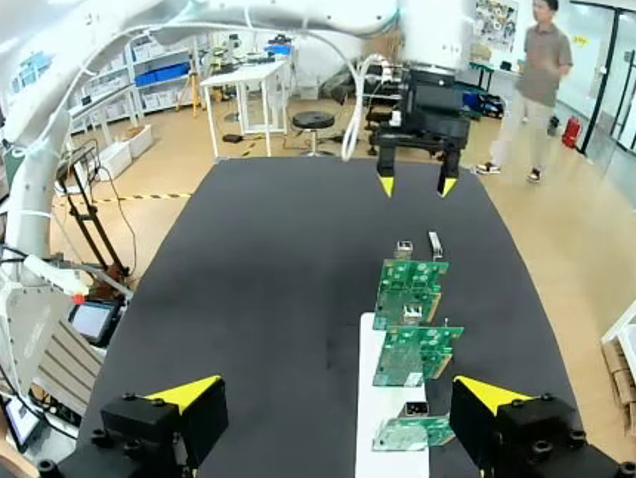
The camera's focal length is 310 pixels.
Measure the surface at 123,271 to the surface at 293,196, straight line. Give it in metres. About 1.35 metres
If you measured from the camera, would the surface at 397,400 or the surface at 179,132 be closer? The surface at 397,400
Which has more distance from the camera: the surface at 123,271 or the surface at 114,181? The surface at 114,181
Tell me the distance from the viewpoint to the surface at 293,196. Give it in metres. About 0.65 metres
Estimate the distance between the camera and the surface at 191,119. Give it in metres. About 3.53 metres
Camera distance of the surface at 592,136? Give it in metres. About 2.92 metres
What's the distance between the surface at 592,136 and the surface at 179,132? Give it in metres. About 5.32 metres
